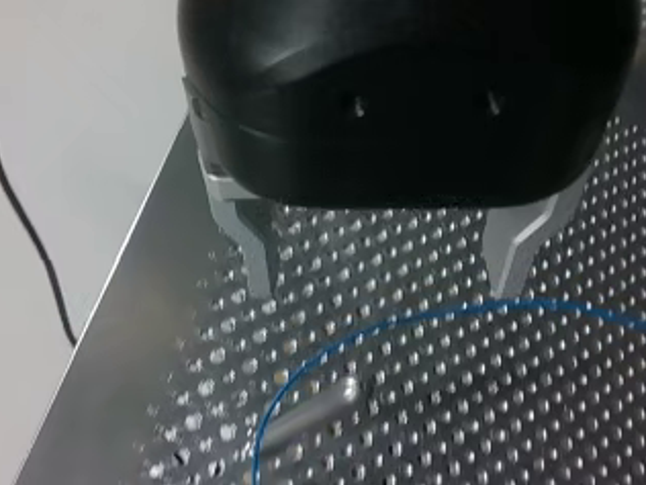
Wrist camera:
Depth to the point at (x=595, y=271), please.
=> 484 mm
Is the camera more than 180 mm away from the point at (x=205, y=273)? Return a boolean.
=> true
How far would I have to move to get from the point at (x=328, y=445) to the point at (x=595, y=271) in a straight line?
=> 262 mm
How distant is the point at (x=45, y=416) from the point at (x=62, y=449)?
=> 19 mm
For the log: distance between the point at (x=205, y=273) and the point at (x=158, y=191)?
=> 62 mm
Order the point at (x=62, y=449) and the point at (x=281, y=260) by distance to the camera: which is closest?
=> the point at (x=62, y=449)
I'd like the distance from the camera to the point at (x=158, y=191).
=> 396 mm
